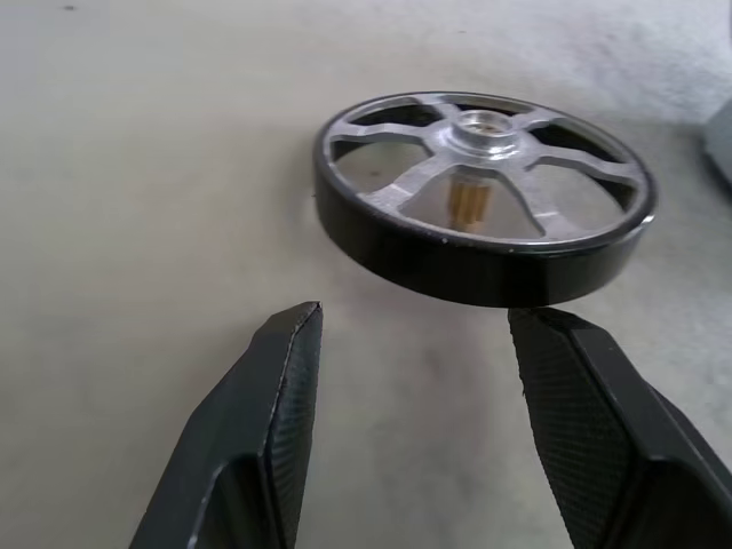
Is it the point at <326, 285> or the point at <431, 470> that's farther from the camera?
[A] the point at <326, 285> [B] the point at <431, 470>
A
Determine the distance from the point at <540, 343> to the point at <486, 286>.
16 millimetres
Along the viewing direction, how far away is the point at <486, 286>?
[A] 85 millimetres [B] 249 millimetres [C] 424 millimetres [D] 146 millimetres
A
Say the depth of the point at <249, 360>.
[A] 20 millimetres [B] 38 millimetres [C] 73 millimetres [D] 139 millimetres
C
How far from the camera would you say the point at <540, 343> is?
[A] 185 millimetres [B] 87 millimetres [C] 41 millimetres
B
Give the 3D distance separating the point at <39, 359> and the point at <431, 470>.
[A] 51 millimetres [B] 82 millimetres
B
